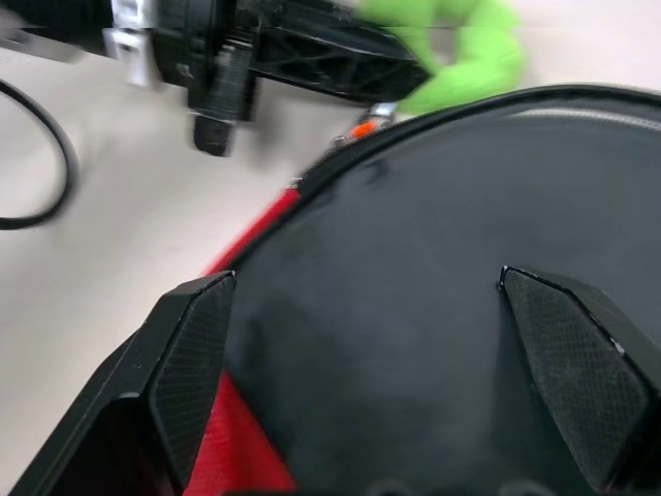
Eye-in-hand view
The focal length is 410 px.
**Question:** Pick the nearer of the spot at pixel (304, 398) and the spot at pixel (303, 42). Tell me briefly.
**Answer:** That's the spot at pixel (304, 398).

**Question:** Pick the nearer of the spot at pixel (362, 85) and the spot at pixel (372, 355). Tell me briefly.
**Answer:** That's the spot at pixel (372, 355).

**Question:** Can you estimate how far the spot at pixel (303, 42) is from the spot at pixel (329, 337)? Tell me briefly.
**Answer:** ~4.4 in

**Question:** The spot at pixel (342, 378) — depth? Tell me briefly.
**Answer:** Approximately 3.9 in.

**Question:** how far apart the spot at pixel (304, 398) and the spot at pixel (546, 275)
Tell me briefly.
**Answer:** That's roughly 2.5 in.

